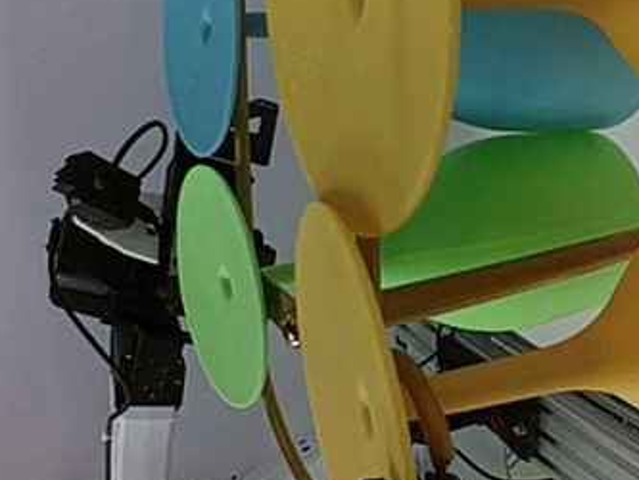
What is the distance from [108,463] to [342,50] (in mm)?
557

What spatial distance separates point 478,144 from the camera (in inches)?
9.63

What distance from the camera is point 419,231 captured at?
0.22 m

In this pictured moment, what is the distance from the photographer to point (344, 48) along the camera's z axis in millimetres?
96

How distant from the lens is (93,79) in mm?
679

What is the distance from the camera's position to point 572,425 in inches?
22.30

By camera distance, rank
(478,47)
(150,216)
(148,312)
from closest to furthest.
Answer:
(478,47) < (150,216) < (148,312)

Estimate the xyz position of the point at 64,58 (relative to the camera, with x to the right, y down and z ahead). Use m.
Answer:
(-0.281, -0.188, 0.664)

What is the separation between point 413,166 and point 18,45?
68.4cm

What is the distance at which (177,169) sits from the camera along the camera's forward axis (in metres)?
0.44

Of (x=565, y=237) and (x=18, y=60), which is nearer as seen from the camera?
(x=565, y=237)

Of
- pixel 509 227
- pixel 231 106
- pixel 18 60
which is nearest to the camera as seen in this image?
pixel 231 106

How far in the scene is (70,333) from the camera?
29.22 inches

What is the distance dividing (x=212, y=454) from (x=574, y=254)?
29.41 inches

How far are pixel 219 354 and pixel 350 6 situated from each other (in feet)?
0.47

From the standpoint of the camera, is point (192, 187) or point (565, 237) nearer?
point (192, 187)

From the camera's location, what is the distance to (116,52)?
67.9 cm

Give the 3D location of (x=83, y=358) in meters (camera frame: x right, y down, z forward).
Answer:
(-0.284, 0.144, 0.755)

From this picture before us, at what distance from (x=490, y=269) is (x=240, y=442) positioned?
739 millimetres

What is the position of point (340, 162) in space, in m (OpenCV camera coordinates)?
(0.003, -0.012, 0.104)

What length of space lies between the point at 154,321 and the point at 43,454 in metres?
0.40

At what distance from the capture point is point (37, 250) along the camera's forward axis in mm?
708
